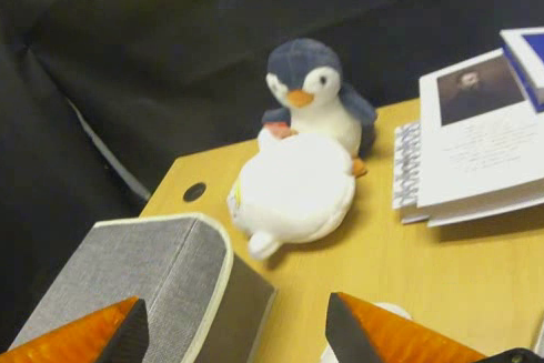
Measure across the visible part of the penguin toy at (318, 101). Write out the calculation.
Physical size ≈ 15.8 cm
Edges: (267, 85), (374, 120)
Size in pixels = sqrt((374 - 267)^2 + (120 - 85)^2) = 113 px
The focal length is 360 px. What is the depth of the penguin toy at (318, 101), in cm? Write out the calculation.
Depth = focal length * physical size / size in pixels = 360 * 15.8 / 113 = 50.3 cm
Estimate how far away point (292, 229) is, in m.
0.433
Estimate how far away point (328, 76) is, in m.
0.459
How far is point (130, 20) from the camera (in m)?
0.776
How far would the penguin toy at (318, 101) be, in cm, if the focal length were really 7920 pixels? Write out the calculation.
Depth = focal length * physical size / size in pixels = 7920 * 15.8 / 113 = 1107.4 cm
